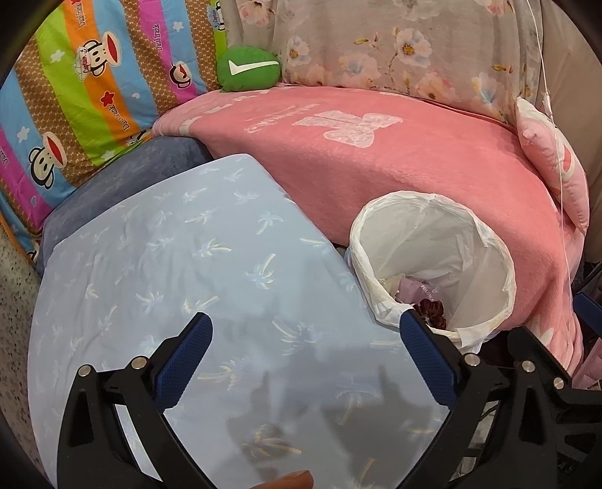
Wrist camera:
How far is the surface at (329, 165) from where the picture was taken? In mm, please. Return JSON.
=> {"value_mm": 433}
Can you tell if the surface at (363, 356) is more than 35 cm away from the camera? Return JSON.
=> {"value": false}
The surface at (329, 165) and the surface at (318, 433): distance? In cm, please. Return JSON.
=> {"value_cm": 42.7}
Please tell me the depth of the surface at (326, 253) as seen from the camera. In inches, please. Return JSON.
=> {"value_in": 11.6}
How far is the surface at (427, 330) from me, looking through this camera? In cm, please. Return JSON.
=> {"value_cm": 8.5}
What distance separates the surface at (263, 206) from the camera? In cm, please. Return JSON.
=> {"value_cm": 36.9}
